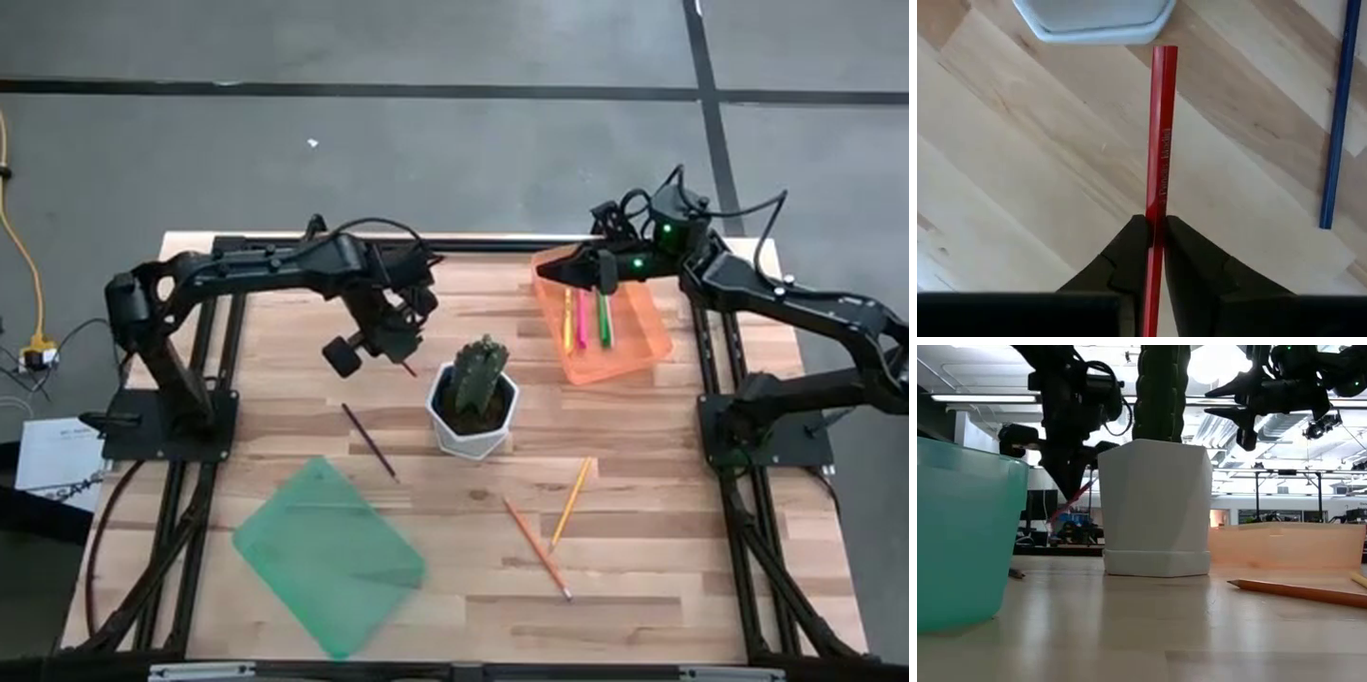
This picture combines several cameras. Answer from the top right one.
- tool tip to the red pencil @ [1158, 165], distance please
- 25mm
